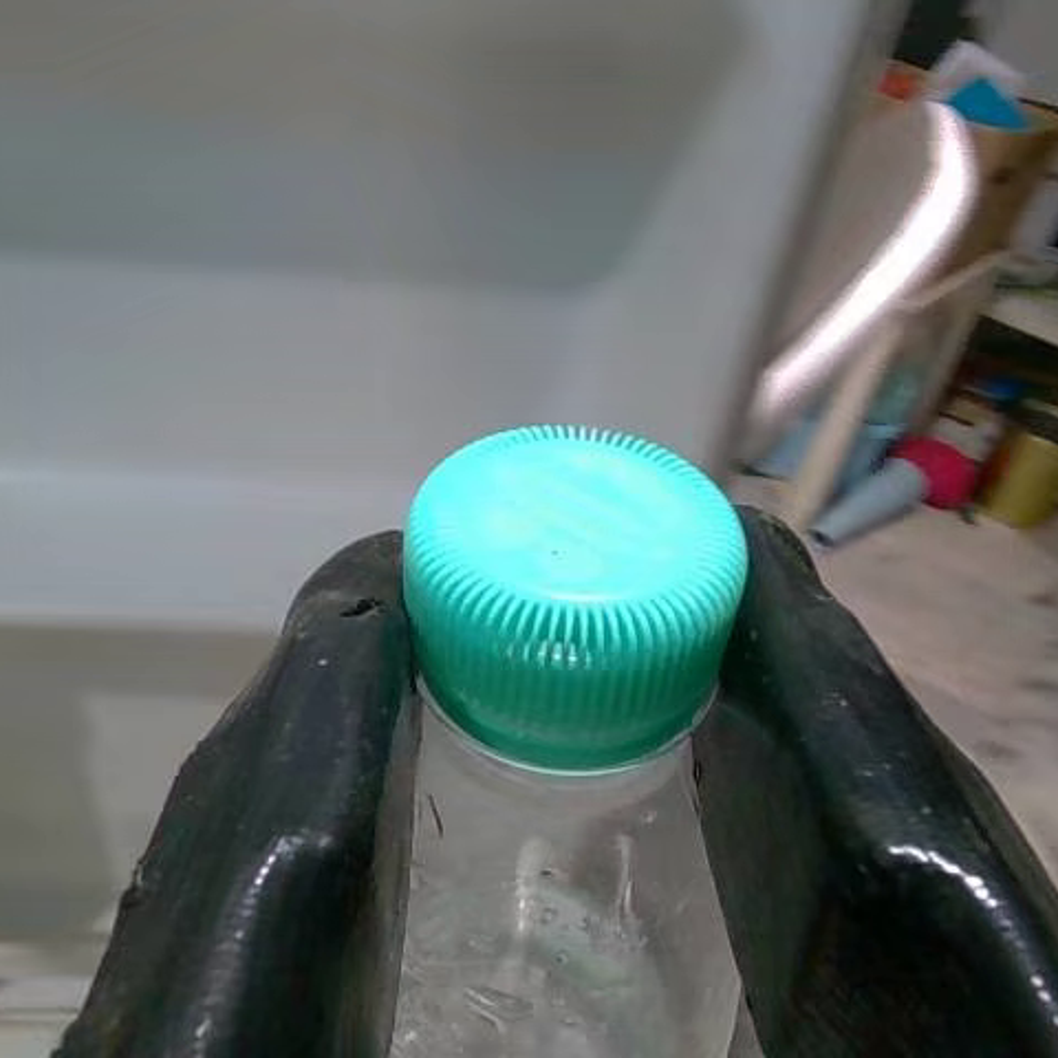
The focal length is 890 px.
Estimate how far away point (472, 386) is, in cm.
31.2
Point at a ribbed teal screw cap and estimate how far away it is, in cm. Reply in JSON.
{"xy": [576, 556], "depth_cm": 7.6}
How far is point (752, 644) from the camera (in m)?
0.073
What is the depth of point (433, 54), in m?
0.238
